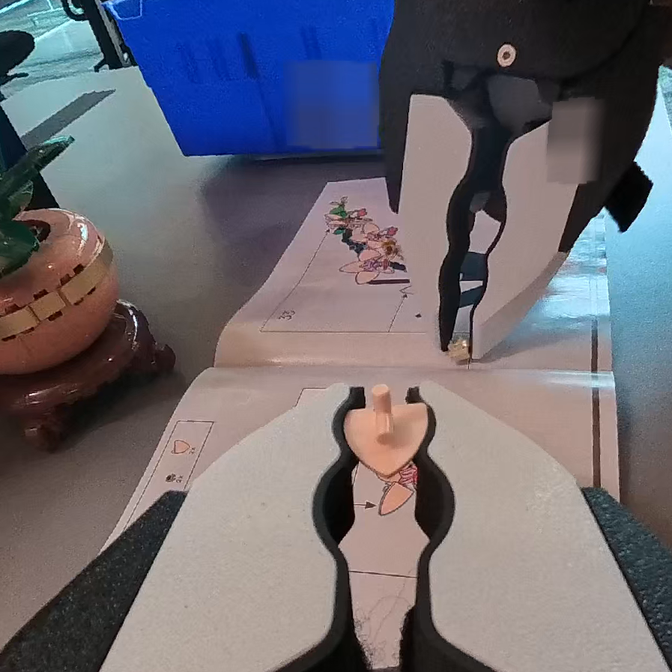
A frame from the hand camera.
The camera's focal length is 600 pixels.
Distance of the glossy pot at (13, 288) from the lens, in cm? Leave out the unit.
23.9

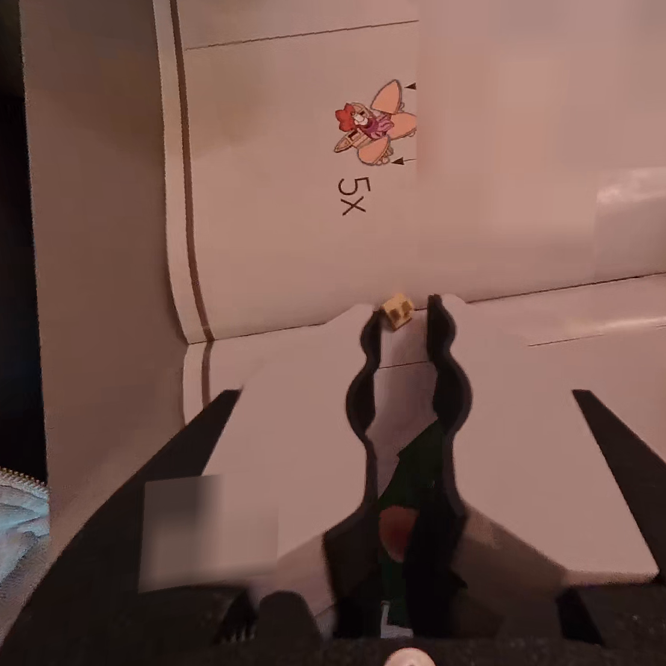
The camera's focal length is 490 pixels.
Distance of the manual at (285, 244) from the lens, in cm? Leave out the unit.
15.7

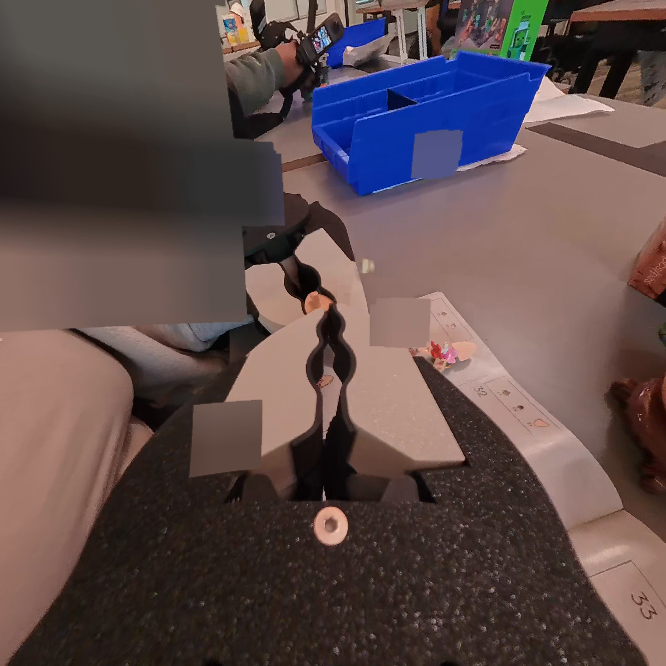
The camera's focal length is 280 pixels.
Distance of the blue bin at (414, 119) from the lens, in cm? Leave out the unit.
36.5

